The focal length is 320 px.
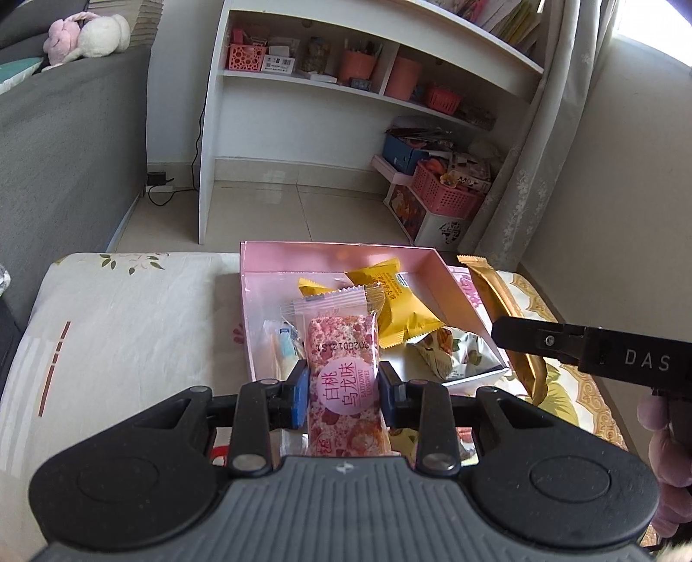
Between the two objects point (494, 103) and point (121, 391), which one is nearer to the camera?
point (121, 391)

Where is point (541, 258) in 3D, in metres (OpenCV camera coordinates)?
(0.687, -0.124, 0.958)

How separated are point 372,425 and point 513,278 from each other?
19.98 inches

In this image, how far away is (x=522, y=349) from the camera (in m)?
0.123

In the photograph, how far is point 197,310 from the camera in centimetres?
30.8

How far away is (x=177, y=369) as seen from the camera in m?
0.256

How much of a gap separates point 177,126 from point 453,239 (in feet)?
3.447

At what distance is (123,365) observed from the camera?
9.42 inches

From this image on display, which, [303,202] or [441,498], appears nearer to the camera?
[441,498]

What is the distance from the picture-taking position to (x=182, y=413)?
0.080 metres

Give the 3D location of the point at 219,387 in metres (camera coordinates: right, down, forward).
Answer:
(-0.108, 0.081, 0.259)

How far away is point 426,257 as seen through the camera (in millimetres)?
425

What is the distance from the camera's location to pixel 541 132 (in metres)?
0.673

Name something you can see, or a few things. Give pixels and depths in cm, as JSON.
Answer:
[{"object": "pink snack bar", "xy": [344, 380], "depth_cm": 13.6}, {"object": "open pink box", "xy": [337, 255], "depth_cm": 38.3}, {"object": "nut pouch", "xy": [450, 350], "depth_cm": 28.8}]

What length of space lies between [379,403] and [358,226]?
103.6 cm

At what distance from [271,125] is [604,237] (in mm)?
1163

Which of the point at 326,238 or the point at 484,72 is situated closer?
the point at 484,72

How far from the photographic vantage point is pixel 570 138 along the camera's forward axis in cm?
70.8
